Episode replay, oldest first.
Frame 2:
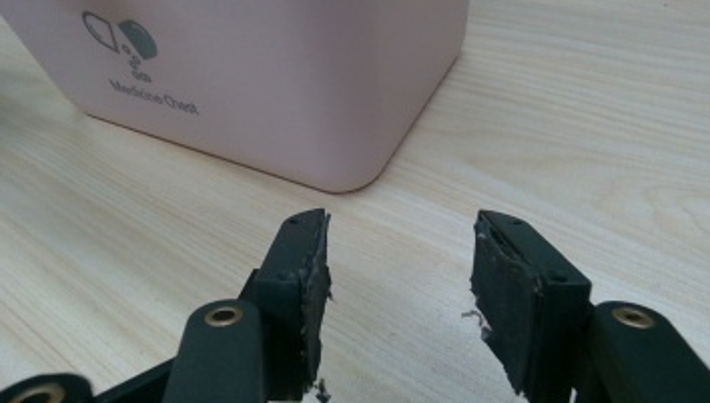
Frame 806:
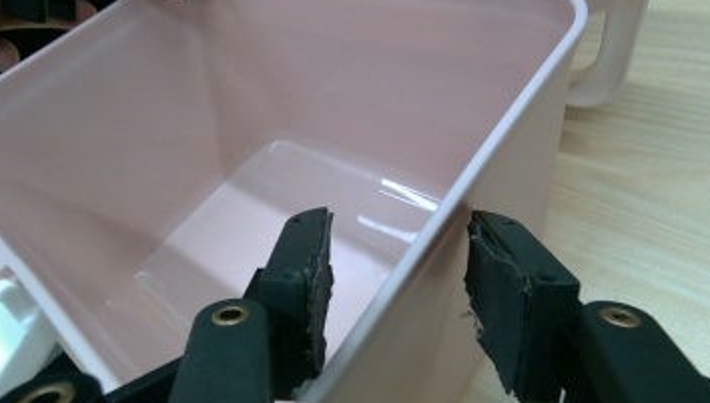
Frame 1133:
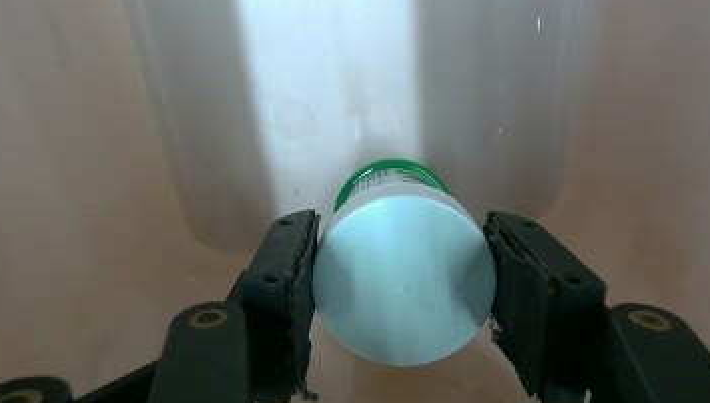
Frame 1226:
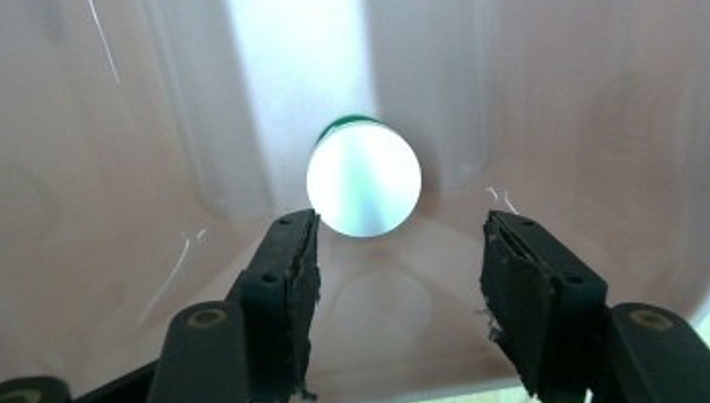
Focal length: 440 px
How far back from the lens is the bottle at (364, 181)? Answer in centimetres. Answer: 15.1 cm
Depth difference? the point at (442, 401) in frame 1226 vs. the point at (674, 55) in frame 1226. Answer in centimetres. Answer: 16.4 cm
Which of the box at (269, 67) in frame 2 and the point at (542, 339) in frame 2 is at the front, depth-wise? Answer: the point at (542, 339) in frame 2
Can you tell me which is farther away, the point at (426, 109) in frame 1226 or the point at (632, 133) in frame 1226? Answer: the point at (426, 109) in frame 1226
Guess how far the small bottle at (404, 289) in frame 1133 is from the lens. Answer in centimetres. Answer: 7.8 cm
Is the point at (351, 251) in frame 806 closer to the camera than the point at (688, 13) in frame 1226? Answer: no
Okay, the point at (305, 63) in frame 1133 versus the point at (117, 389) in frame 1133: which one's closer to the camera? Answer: the point at (117, 389) in frame 1133
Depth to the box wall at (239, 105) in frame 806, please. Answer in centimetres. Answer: 29.4 cm
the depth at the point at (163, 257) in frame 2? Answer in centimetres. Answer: 18.6 cm
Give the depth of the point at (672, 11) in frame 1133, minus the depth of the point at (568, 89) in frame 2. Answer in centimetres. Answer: -9.4 cm
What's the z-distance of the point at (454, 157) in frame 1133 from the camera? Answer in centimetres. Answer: 15.8 cm
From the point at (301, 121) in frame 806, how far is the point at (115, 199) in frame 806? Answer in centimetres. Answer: 12.3 cm
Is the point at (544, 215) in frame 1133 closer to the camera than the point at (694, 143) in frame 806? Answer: yes
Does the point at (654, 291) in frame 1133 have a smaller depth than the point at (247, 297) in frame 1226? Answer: no
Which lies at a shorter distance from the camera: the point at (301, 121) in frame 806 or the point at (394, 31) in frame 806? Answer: the point at (394, 31) in frame 806
